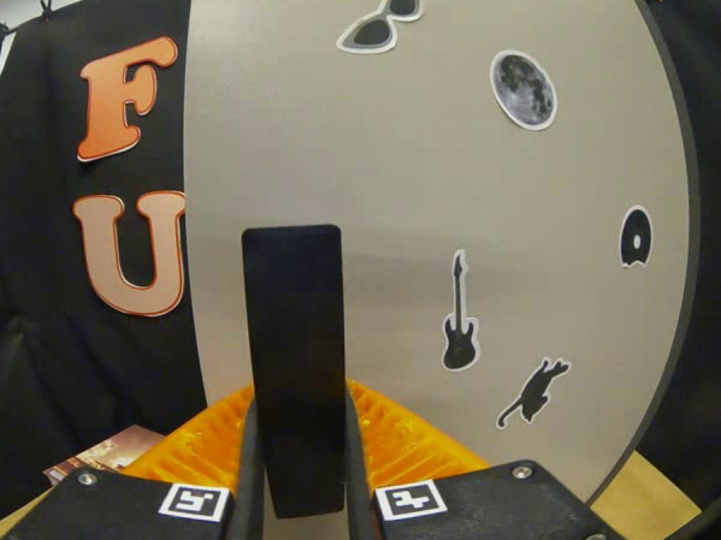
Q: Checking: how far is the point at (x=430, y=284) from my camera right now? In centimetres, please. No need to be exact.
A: 17 cm
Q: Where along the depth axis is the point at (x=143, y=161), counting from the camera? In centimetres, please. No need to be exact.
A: 70 cm
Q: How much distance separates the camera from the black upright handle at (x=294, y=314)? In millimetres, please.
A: 131 mm
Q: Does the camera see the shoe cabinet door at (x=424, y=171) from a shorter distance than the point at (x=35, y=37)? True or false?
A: true
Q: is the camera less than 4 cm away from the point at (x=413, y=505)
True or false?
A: false
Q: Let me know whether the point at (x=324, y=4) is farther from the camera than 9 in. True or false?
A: false
